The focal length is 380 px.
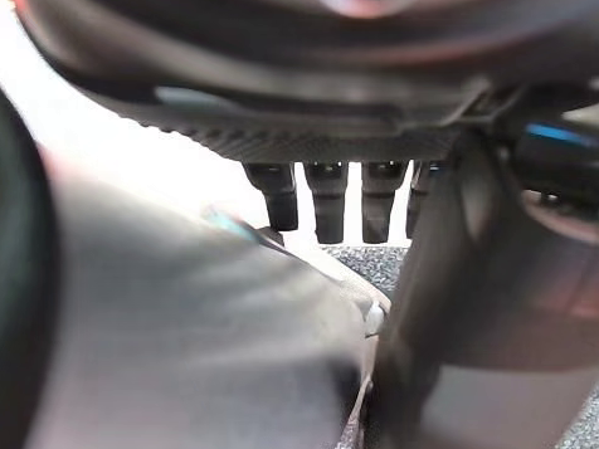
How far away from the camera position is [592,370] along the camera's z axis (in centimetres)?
5.6

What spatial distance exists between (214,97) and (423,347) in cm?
5.5

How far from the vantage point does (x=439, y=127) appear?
62mm

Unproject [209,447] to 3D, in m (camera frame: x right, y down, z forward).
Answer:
(-0.014, 0.035, 0.061)

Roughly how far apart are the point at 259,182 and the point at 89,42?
0.090 m

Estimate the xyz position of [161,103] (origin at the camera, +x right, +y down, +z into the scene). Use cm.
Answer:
(-2.0, -1.8, 6.3)

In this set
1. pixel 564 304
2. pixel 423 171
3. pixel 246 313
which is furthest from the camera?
pixel 423 171

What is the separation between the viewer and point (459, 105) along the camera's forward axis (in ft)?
0.179

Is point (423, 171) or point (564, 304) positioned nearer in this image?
point (564, 304)

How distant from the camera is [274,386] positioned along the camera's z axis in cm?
7.3

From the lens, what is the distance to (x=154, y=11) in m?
0.050

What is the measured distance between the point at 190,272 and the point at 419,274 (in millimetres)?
40

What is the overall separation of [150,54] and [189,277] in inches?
1.28

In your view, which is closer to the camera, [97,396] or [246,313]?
[97,396]

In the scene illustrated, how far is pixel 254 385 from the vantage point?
0.069 m

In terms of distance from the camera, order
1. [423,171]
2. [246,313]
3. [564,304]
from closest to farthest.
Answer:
[564,304]
[246,313]
[423,171]

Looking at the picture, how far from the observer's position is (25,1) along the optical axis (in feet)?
0.175

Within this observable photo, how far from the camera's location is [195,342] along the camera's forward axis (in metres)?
0.062

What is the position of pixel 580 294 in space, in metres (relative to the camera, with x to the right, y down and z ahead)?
(0.040, 0.010, 0.049)

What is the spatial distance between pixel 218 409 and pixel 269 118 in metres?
0.048

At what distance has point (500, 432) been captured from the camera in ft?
0.217

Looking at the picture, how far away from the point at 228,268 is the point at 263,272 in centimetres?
1.1

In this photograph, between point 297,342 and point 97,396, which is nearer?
point 97,396
